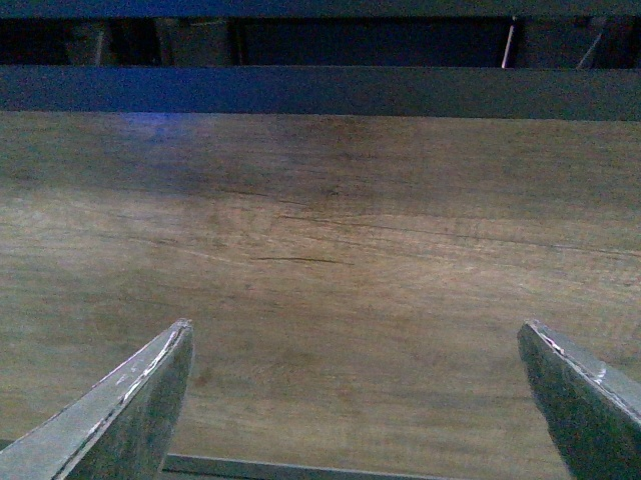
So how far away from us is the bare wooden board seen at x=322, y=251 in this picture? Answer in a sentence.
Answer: The z-distance from the camera to the bare wooden board seen at x=322, y=251 is 330 millimeters.
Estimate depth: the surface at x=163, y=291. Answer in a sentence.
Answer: Measured from the camera, the surface at x=163, y=291 is 370 millimeters away.
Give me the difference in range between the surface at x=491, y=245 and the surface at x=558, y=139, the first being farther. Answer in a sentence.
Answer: The difference in camera distance, the surface at x=491, y=245 minus the surface at x=558, y=139, is 44 millimeters.
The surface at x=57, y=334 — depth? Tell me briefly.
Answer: The depth at the surface at x=57, y=334 is 412 millimeters.
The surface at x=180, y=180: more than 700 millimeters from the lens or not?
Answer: nope
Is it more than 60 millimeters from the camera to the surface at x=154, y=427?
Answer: yep
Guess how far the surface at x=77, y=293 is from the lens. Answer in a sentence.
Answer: The estimated depth of the surface at x=77, y=293 from the camera is 381 millimeters.
